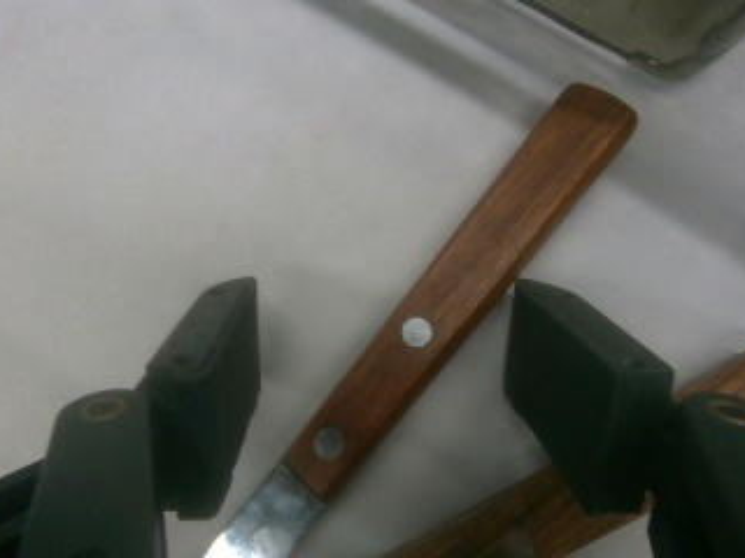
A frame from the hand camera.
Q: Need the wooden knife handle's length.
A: 9.8 cm.
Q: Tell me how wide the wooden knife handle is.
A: Around 1.4 cm, I'd say.
